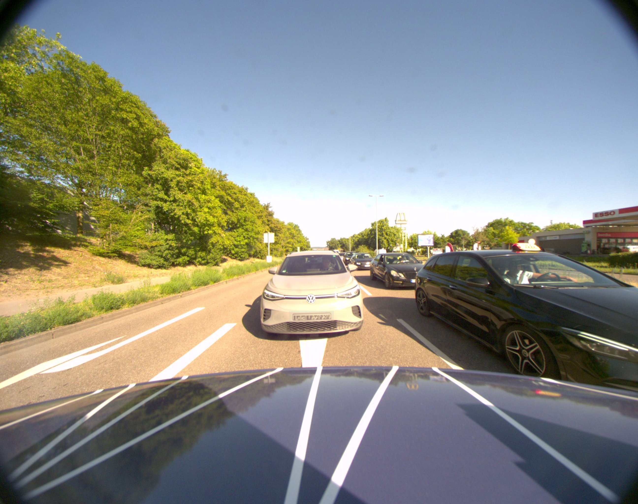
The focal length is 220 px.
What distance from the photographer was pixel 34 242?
11431 millimetres

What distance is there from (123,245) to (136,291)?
279 inches

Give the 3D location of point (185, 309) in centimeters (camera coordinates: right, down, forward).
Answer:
(-436, 179, 722)

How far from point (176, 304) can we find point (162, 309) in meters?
0.58

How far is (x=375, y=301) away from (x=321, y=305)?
440 centimetres

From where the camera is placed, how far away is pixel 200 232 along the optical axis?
801 inches

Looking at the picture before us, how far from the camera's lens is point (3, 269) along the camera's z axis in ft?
28.2

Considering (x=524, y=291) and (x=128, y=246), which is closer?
(x=524, y=291)

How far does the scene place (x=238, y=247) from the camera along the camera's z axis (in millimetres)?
29788

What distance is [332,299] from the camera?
373 centimetres

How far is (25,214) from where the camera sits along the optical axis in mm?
9886

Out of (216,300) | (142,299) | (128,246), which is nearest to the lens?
(142,299)

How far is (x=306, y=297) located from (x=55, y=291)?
10.8 meters

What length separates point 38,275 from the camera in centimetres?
915

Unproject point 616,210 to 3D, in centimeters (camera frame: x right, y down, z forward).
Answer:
(3484, -521, 2632)

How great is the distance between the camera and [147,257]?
14326 millimetres

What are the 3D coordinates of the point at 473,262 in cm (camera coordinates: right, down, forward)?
(263, 14, 384)

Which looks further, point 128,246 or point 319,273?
point 128,246

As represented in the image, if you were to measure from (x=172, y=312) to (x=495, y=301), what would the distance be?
26.6ft

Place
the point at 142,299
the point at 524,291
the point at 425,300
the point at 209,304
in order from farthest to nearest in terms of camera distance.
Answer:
the point at 209,304
the point at 142,299
the point at 425,300
the point at 524,291

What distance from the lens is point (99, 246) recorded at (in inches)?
542

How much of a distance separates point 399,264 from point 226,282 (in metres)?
9.40

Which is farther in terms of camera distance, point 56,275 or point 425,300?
point 56,275
